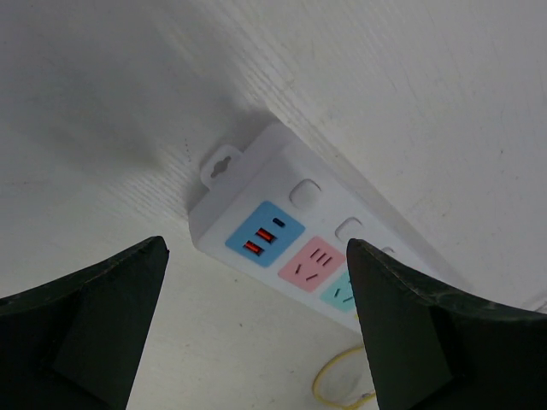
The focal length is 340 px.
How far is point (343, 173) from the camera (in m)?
0.215
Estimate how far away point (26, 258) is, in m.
0.183
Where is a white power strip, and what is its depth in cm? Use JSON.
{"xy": [276, 217], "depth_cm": 18.0}
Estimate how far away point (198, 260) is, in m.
0.217
